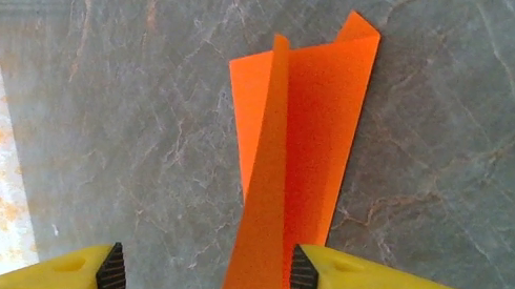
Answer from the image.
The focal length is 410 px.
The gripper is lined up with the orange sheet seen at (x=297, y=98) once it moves 3.6 cm right and 0.4 cm up.
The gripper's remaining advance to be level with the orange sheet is 8.2 cm.
